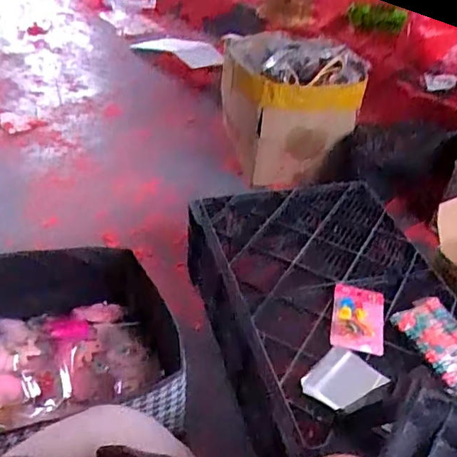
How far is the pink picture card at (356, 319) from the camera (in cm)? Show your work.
Endpoints: (356, 287), (356, 351)
Actual size ≈ 10.0 cm
Size in pixels = 351 − 287 = 64 px
Focal length ≈ 540 px
Depth = focal length × actual size ÷ size in pixels = 540 × 10.0 ÷ 64 = 84.4 cm
